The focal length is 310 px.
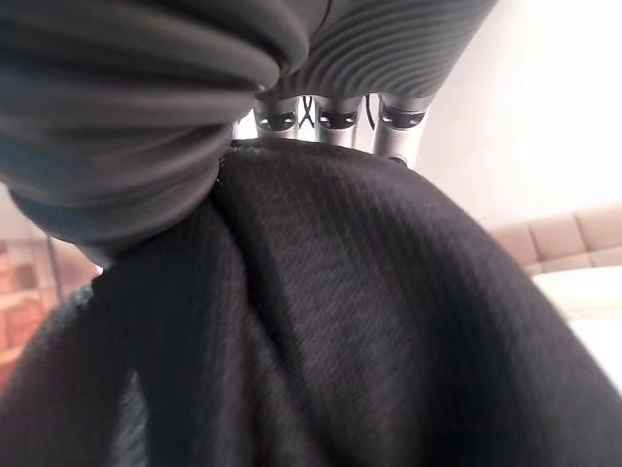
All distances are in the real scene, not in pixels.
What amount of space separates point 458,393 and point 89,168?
0.279 ft

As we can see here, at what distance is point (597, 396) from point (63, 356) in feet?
0.34

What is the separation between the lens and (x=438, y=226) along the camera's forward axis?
74mm

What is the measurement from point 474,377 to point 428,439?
1.8cm

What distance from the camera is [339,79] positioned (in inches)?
3.47

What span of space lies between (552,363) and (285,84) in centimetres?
8.9

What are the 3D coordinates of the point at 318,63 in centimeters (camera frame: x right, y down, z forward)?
(0.2, -4.3, 8.1)

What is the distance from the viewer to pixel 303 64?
75mm

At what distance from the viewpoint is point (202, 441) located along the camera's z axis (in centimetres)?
5.0

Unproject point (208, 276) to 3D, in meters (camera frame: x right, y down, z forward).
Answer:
(-0.021, 0.009, 0.063)

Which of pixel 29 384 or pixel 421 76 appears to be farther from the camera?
pixel 421 76

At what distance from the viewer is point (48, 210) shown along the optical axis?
0.06 m

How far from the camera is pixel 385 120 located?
4.90 inches

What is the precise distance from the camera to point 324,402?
6.5 cm

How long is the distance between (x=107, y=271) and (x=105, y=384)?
2.4 cm

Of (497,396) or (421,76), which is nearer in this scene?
(497,396)

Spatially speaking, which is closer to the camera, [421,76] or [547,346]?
[547,346]

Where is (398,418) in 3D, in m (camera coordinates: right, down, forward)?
(0.020, 0.042, 0.069)

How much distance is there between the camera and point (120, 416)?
5.4 cm

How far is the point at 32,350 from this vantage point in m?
0.06
